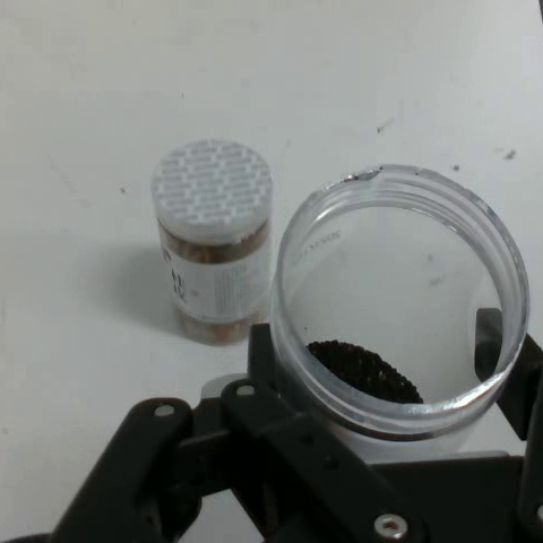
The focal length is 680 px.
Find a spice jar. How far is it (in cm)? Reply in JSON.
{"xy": [212, 186], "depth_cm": 35.4}
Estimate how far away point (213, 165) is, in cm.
36.3
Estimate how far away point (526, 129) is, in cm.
55.7
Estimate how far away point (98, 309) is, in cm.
44.8
